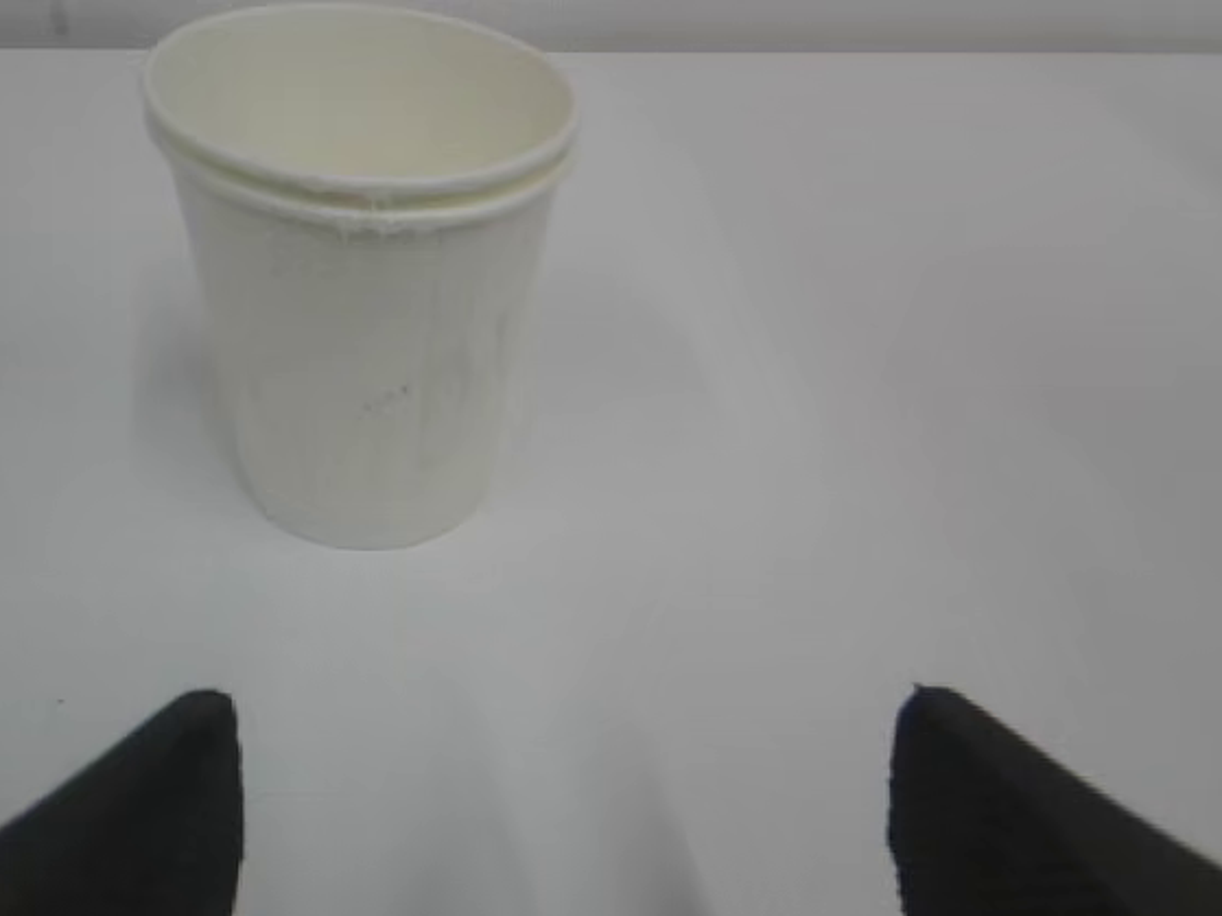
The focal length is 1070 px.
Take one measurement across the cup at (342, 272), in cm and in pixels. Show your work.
Real span ≈ 6.3 cm
Endpoints: (205, 308), (547, 219)
Span in the image = √((547 - 205)² + (308 - 219)²) = 353 px
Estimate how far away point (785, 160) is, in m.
0.37
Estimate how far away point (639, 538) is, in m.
0.23
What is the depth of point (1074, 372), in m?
0.29
